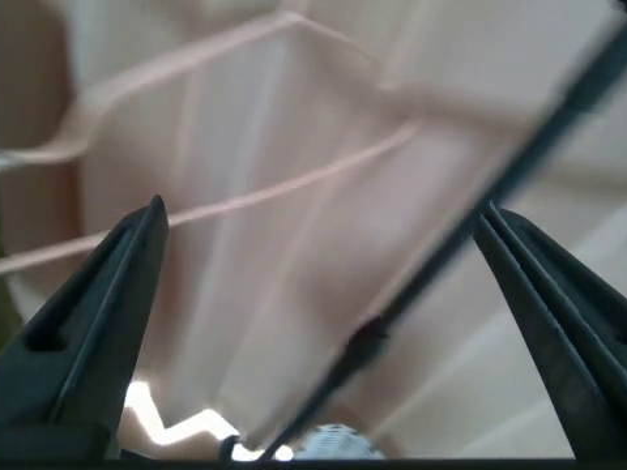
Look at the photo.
Q1. Estimate the distance between the camera and point (264, 203).
A1. 520 millimeters

Q2. Assess if point (233, 162) is at a larger distance from the camera than point (443, 93).
A2. Yes

Q3. How far does point (374, 136) lie from the point of view of this shot?
A3. 434 millimeters

Q4. In this picture, how far from the camera is point (557, 75)?
A4. 376 millimeters

Q5. What's the camera depth reading for point (242, 31)?
A5. 379 millimeters

Q6. Depth to point (388, 120), please.
A6. 419 millimeters

